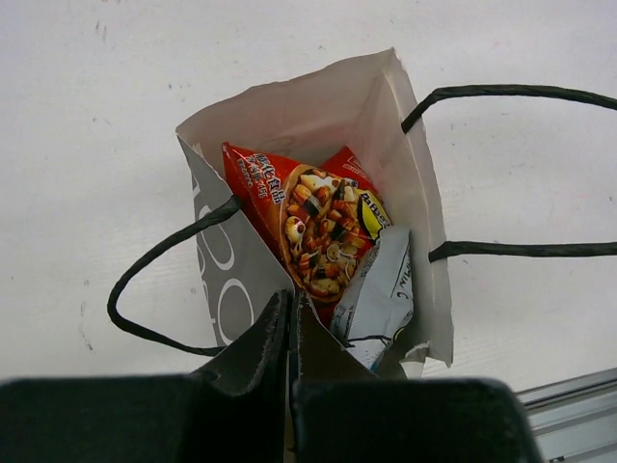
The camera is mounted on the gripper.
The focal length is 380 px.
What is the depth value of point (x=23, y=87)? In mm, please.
350 mm or so.
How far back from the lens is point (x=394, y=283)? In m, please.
Around 0.151 m.
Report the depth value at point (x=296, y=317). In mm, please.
It's 111 mm away.
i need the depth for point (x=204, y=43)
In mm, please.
About 377 mm from the camera.
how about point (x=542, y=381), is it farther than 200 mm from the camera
yes
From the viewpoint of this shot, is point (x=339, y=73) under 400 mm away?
yes
